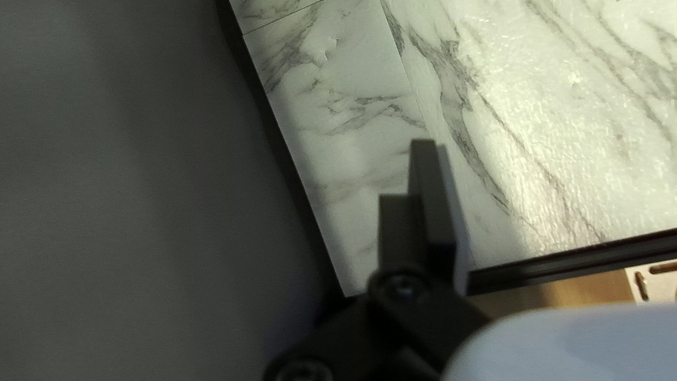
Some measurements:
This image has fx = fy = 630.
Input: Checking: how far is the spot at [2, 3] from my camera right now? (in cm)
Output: 47.0 cm
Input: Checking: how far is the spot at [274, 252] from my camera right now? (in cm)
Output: 66.1 cm
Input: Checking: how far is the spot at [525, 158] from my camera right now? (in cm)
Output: 59.7 cm
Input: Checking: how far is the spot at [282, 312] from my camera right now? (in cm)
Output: 65.0 cm
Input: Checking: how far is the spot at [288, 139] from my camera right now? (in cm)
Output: 69.0 cm
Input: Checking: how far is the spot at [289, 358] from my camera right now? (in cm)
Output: 9.6 cm
